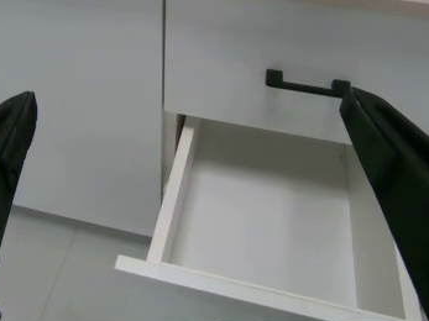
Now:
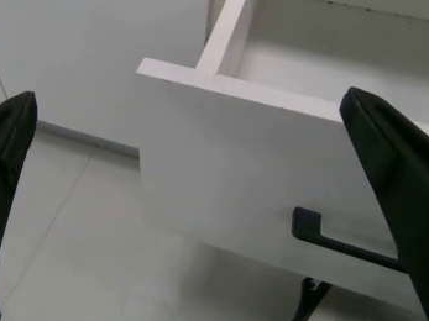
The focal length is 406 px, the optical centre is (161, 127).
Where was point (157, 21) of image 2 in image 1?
[123, 157]
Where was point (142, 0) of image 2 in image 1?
[110, 145]
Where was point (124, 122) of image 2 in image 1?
[101, 212]
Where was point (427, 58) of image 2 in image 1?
[323, 162]
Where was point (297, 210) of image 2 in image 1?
out of view
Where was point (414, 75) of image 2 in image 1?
[313, 180]
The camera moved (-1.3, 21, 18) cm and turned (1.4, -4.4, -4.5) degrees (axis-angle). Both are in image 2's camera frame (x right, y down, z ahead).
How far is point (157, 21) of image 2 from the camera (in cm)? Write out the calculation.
Match in image 1: (123, 157)
Lens distortion: small
Without the rotation = (123, 157) rotated by (-1.4, 4.4, 4.5) degrees = (152, 165)
Disparity in y = 165 - 21 = 144 px
Pixels from centre = 165 - 127 = 38 px
Depth = (focal length * move down - pixels from centre * move ahead) / disparity = (406 * 21 - 38 * 18) / 144 = (8526 - 684) / 144 = 7842 / 144 = 54.5 cm
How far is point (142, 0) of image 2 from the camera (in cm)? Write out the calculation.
Match in image 1: (110, 145)
Lens distortion: small
Without the rotation = (110, 145) rotated by (-1.4, 4.4, 4.5) degrees = (140, 152)
Disparity in y = 152 - 0 = 152 px
Pixels from centre = 152 - 127 = 25 px
Depth = (focal length * move down - pixels from centre * move ahead) / disparity = (406 * 21 - 25 * 18) / 152 = (8526 - 450) / 152 = 8076 / 152 = 53.1 cm
